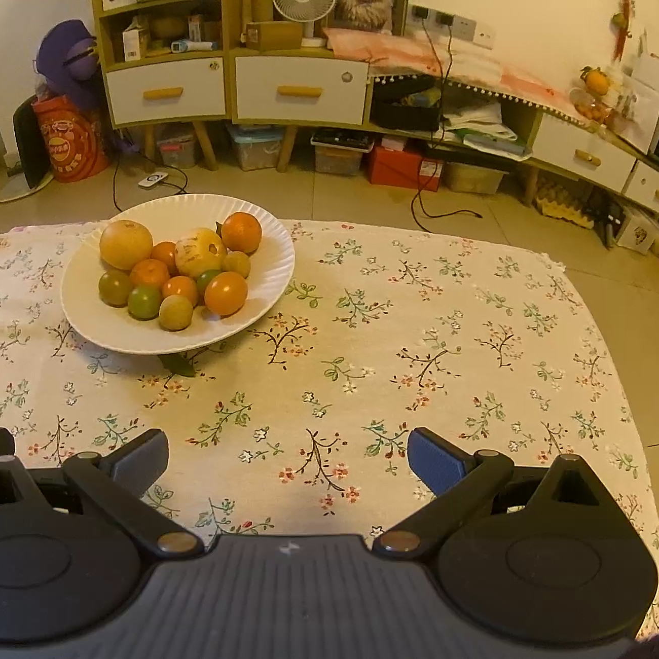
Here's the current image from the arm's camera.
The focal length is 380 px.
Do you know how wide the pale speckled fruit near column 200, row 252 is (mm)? About 45 millimetres.
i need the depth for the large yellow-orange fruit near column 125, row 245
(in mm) Roughly 308 millimetres.
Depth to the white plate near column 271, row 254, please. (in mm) Approximately 334 millimetres.
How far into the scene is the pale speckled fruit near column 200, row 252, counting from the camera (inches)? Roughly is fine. The camera is 12 inches from the pale speckled fruit near column 200, row 252.
